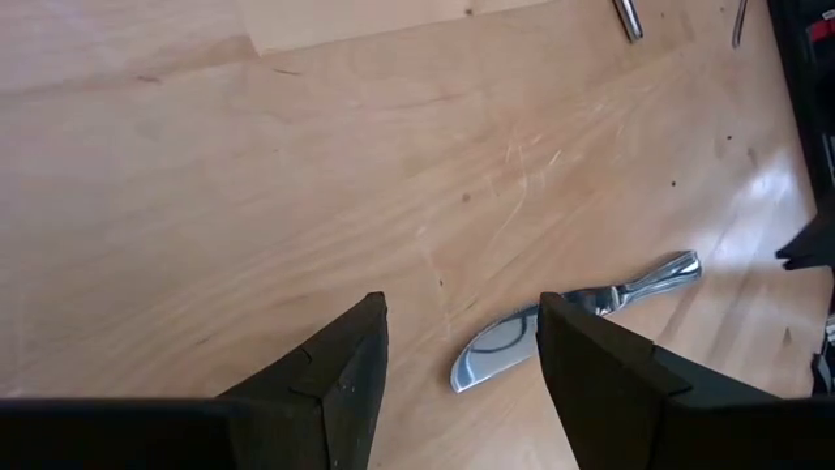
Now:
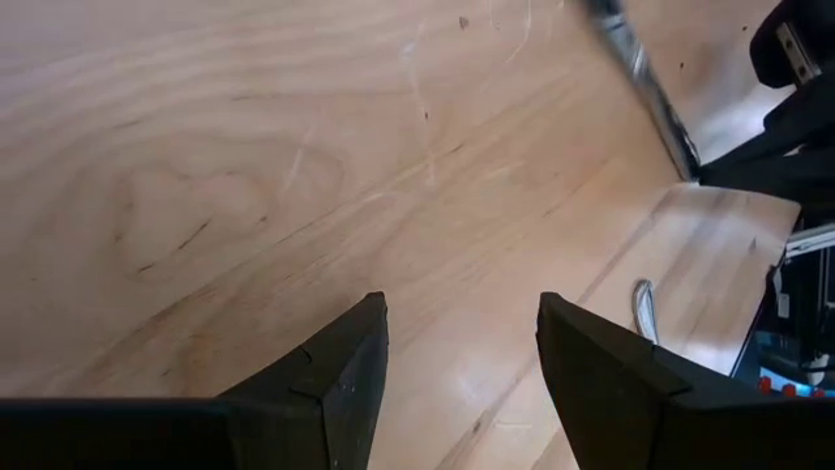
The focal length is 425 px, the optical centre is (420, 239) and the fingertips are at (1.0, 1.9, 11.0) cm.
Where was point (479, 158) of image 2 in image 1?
[492, 307]
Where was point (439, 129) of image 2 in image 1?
[453, 292]
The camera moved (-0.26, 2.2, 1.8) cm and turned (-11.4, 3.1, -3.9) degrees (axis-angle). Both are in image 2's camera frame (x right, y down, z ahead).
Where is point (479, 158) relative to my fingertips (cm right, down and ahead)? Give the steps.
Match in image 1: (492, 307)
Lens distortion: small
Without the rotation = (492, 307) rotated by (11.4, -3.1, 3.9) degrees = (466, 226)
Disparity in y = 226 − 158 = 68 px
Pixels from centre = 226 − 239 = -13 px
Depth = (focal length × move down − pixels from centre × move ahead) ÷ disparity = (425 × 2.2 − (-13) × 1.8) ÷ 68 = (935 − (-23.4)) ÷ 68 = 958.4 ÷ 68 = 14.1 cm
Right of the camera = (x − centre x) × depth ÷ focal length = (479 − 420) × 14.1 ÷ 425 = 2.0 cm
Down from the camera = (y − centre y) × depth ÷ focal length = (158 − 239) × 14.1 ÷ 425 = -2.7 cm
Offset = (right, down, depth) − fingertips = (2.0, -2.7, 14.1) − (1.0, 1.9, 11.0) = (1.0, -4.6, 3.1) cm
Between the fingers? no
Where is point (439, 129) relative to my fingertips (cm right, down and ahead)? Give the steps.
Match in image 1: (453, 292)
Lens distortion: small
Without the rotation = (453, 292) rotated by (11.4, -3.1, 3.9) degrees = (429, 208)
Disparity in y = 208 − 129 = 79 px
Pixels from centre = 208 − 239 = -31 px
Depth = (focal length × move down − pixels from centre × move ahead) ÷ disparity = (425 × 2.2 − (-31) × 1.8) ÷ 79 = (935 − (-55.8)) ÷ 79 = 990.8 ÷ 79 = 12.5 cm
Right of the camera = (x − centre x) × depth ÷ focal length = (439 − 420) × 12.5 ÷ 425 = 0.6 cm
Down from the camera = (y − centre y) × depth ÷ focal length = (129 − 239) × 12.5 ÷ 425 = -3.2 cm
Offset = (right, down, depth) − fingertips = (0.6, -3.2, 12.5) − (1.0, 1.9, 11.0) = (-0.4, -5.1, 1.5) cm
Between the fingers? no
